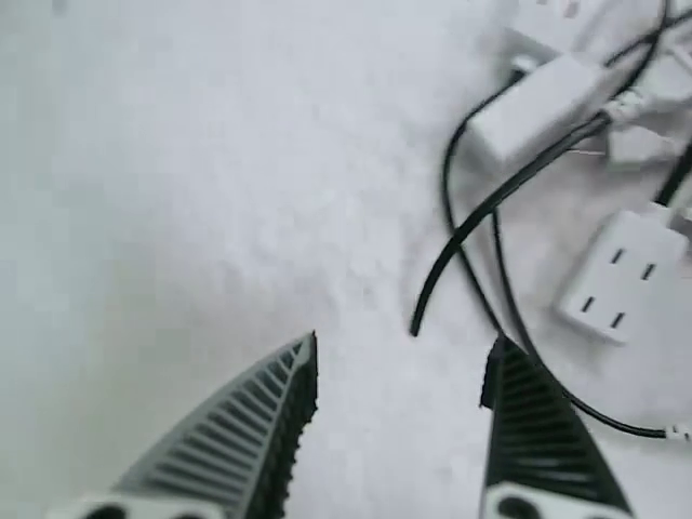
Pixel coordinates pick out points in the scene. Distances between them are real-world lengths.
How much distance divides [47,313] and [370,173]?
184 millimetres

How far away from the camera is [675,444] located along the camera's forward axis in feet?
0.64

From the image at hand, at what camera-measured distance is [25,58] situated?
0.774 feet

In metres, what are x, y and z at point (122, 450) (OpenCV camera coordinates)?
(-0.109, 0.101, 0.254)

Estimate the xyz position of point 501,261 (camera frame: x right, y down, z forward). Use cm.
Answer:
(6.7, 0.3, 19.8)

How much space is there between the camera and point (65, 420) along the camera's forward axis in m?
0.26

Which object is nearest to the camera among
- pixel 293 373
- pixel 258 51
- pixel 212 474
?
pixel 212 474

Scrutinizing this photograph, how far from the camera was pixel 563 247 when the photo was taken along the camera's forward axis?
0.639ft

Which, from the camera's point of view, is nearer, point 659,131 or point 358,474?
point 659,131

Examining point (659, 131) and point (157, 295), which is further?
point (157, 295)

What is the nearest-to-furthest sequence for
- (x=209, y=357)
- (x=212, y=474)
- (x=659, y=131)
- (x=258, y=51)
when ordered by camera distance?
(x=212, y=474), (x=659, y=131), (x=258, y=51), (x=209, y=357)

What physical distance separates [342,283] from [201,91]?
107mm

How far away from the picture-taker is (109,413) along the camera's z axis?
0.833 feet

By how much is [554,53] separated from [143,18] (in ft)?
0.57

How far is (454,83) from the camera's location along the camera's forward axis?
197mm

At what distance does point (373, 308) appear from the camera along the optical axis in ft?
0.71

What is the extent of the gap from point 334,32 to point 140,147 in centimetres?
10.4

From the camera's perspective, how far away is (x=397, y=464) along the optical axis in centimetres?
21.9

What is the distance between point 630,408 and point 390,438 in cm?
9.8

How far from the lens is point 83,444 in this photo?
26.0 centimetres

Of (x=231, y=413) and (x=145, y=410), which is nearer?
(x=231, y=413)

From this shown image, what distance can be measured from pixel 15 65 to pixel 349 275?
0.626 ft

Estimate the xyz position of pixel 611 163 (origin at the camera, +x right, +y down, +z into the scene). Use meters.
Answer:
(0.105, -0.034, 0.188)
